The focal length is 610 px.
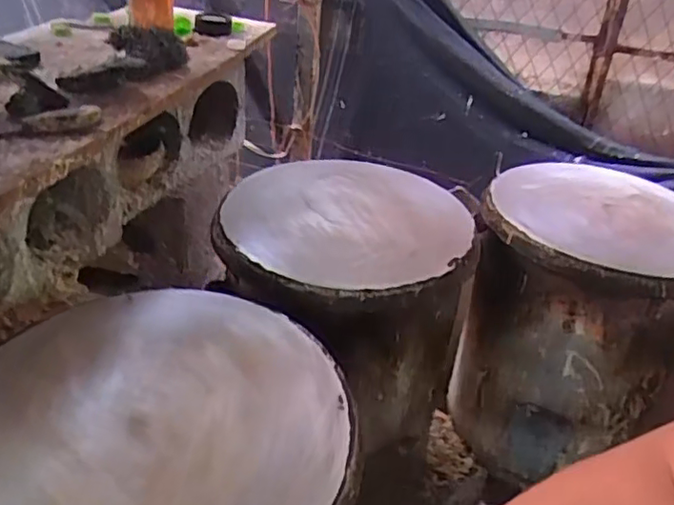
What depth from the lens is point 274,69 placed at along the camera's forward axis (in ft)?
4.41

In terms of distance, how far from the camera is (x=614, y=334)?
2.918 ft

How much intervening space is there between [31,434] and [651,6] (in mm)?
1665

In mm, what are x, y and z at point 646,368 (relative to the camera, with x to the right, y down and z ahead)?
(467, 174, 916)

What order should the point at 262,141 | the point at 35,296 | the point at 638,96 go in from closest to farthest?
1. the point at 35,296
2. the point at 262,141
3. the point at 638,96

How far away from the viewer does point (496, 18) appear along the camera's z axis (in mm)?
1661

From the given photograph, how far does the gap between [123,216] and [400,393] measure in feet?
1.63

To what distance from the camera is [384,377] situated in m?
0.87

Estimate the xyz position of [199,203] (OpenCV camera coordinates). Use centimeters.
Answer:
(-24.2, -8.8, 107.8)

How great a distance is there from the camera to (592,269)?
845 millimetres

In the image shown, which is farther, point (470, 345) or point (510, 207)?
point (470, 345)

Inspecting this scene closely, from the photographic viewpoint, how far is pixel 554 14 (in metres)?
1.60

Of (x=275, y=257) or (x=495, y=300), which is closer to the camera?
(x=275, y=257)

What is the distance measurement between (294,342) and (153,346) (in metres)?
0.14

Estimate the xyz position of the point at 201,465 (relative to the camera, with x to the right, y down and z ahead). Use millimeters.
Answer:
(-115, 182, 532)

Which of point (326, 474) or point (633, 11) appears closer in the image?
point (326, 474)

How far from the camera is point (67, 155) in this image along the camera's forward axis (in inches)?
26.03

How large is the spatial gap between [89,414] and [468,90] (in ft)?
4.31

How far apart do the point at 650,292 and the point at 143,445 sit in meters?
0.68

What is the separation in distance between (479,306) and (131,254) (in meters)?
0.64

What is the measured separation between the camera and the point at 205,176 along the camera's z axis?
109.3cm

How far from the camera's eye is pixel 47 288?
2.607 feet

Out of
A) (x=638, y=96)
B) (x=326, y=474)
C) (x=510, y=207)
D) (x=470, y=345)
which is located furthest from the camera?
(x=638, y=96)
